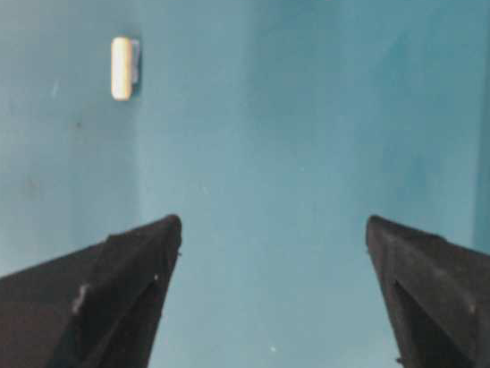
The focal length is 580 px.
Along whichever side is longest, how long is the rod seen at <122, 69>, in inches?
around 1 in
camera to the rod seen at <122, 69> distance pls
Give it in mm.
Roughly 231 mm.
